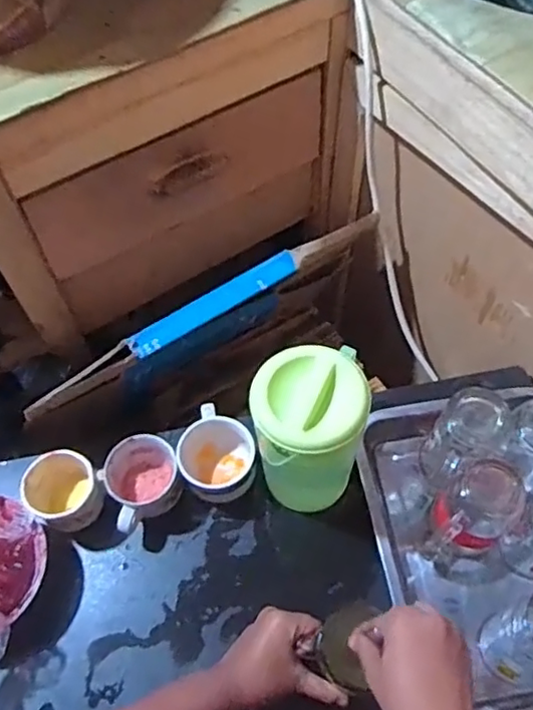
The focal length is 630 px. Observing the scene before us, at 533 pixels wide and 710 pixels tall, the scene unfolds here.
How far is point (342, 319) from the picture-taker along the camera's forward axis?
114.3cm

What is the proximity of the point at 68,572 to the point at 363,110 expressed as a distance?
26.30 inches

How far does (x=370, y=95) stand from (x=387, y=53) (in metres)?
0.06

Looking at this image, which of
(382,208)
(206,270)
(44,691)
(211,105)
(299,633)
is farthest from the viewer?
(206,270)

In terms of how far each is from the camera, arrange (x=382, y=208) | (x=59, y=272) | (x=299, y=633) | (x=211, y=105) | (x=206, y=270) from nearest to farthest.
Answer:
(x=299, y=633) < (x=211, y=105) < (x=59, y=272) < (x=382, y=208) < (x=206, y=270)

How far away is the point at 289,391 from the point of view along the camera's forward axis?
581mm

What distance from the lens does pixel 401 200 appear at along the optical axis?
2.928 feet

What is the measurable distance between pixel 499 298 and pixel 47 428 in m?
0.61

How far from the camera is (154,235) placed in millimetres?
860

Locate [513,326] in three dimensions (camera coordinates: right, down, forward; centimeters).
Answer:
(32.0, -3.6, 81.6)

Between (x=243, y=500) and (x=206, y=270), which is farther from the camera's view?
(x=206, y=270)

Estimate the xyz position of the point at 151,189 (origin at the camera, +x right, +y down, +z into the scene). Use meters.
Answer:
(-0.140, -0.200, 0.790)

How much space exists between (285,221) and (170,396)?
1.125ft

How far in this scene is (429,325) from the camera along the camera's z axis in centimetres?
97.5

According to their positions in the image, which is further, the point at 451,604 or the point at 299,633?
the point at 451,604

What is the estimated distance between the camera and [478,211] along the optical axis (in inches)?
30.58

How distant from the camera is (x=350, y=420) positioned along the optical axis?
0.56 meters

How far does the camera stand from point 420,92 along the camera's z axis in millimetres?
733

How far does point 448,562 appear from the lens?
0.69m

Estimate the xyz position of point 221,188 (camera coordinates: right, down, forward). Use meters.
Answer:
(-0.060, -0.221, 0.864)

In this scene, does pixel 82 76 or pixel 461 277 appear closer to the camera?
pixel 82 76

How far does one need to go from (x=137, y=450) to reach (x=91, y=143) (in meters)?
0.34

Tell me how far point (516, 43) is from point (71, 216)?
520 mm
